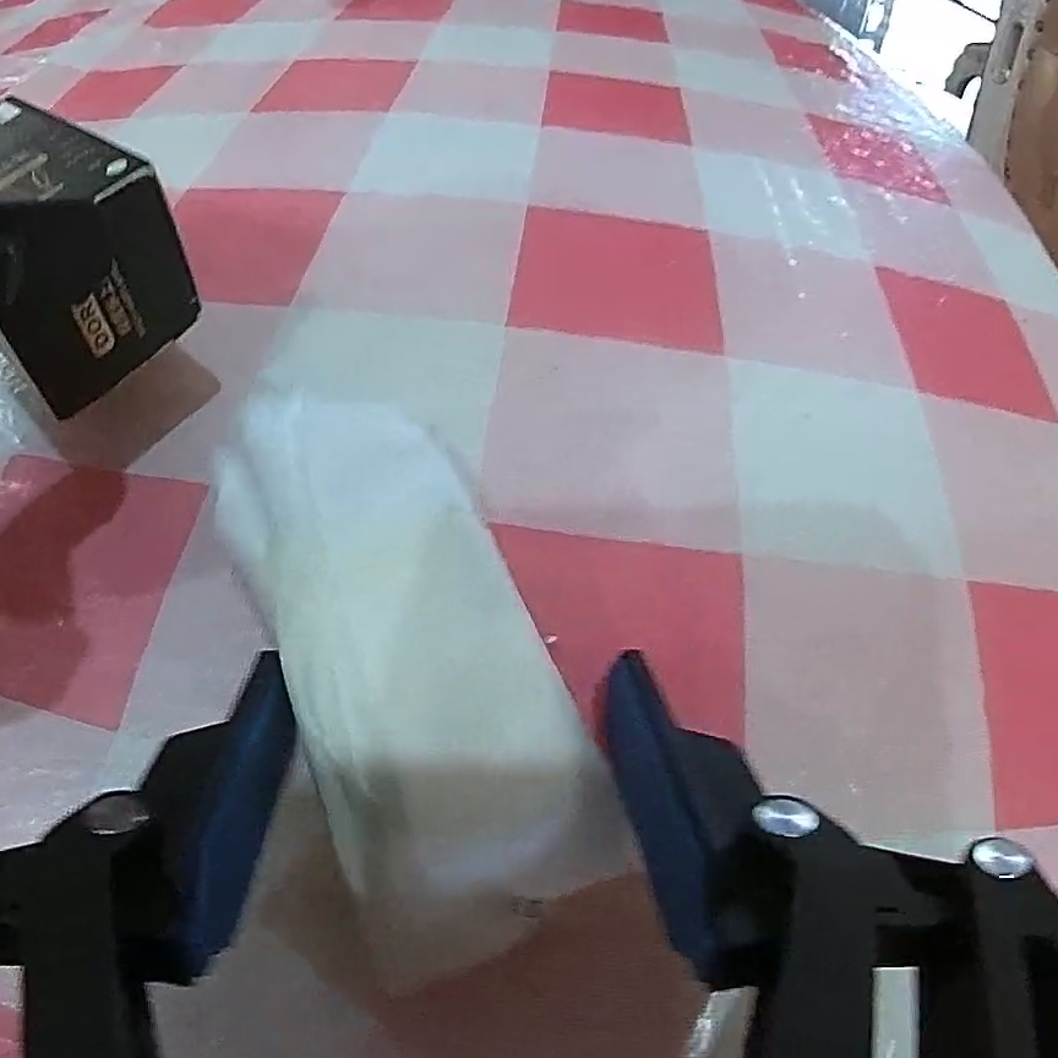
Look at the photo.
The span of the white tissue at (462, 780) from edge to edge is 4 centimeters.
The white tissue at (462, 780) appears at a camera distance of 10 centimeters.
